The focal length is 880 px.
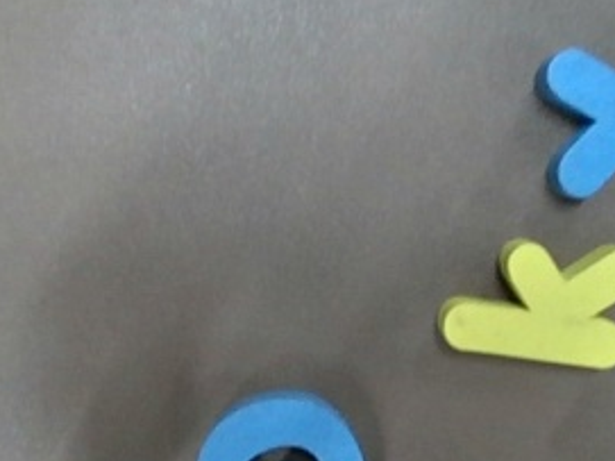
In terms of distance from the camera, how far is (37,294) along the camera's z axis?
162mm

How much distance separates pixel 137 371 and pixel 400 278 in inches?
2.06

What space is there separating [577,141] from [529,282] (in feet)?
0.09

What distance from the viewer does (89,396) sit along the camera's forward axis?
164 mm

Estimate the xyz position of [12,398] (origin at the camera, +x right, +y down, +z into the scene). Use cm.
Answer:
(-5.6, 3.2, 16.4)

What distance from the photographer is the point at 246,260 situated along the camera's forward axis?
162 millimetres

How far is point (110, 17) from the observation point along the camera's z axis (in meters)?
0.16

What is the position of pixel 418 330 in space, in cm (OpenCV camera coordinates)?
(2.1, 1.9, 16.4)

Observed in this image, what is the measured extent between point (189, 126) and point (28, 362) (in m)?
0.05

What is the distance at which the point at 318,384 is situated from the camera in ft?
0.54

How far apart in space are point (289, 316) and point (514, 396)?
0.149ft

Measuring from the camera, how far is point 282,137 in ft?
0.53

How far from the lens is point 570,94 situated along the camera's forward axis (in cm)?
15.3

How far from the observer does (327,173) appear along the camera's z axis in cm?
16.1

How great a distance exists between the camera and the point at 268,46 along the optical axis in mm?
158

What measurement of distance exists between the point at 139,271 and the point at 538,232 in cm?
7.4

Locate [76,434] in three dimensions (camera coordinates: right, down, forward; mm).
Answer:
(-44, 39, 165)
